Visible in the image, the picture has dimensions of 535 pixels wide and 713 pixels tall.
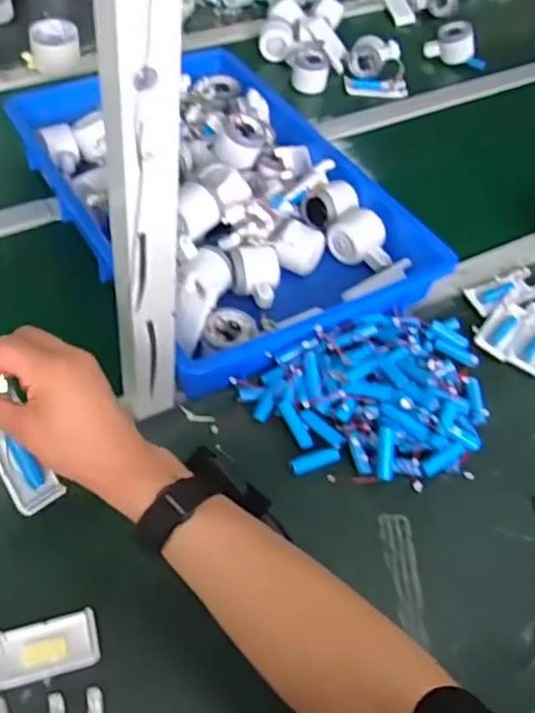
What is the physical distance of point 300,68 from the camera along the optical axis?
3.778 feet

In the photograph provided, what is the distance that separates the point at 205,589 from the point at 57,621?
193 mm

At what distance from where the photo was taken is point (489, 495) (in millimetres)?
694

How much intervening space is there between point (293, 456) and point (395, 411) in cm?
11.1

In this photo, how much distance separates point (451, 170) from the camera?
1.372 meters

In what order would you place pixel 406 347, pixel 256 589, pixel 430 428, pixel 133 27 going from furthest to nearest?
pixel 406 347
pixel 430 428
pixel 256 589
pixel 133 27

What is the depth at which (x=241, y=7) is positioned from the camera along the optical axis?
1364 mm

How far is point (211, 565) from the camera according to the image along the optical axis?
0.431 metres

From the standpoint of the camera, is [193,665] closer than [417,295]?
Yes

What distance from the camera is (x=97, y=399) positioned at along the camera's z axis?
0.455 metres

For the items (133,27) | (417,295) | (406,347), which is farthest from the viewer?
(417,295)

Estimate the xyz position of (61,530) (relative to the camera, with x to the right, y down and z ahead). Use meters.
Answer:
(-0.199, 0.167, 0.635)

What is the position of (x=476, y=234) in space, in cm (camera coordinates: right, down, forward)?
(41.8, -25.1, 138.1)

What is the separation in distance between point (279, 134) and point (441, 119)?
520 mm

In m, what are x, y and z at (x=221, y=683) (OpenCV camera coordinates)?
(-0.041, 0.278, 0.582)

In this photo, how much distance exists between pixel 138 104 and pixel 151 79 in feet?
0.059

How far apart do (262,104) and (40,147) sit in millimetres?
322

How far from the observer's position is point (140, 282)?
525mm

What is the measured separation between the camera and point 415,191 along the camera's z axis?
1496 millimetres

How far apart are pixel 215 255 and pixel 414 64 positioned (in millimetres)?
810

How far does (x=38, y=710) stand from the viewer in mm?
530

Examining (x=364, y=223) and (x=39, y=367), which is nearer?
(x=39, y=367)
